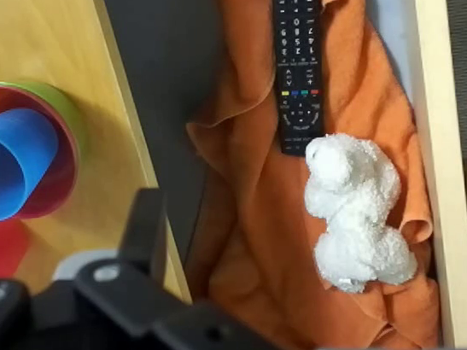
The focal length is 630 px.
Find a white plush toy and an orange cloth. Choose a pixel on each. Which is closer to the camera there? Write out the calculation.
White plush toy: pixel (351, 191), depth ≈ 66.1 cm
Orange cloth: pixel (256, 234), depth ≈ 77.8 cm
Depths: 66.1 < 77.8
Answer: white plush toy
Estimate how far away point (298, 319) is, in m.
0.828
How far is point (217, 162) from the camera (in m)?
0.762
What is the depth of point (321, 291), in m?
0.777
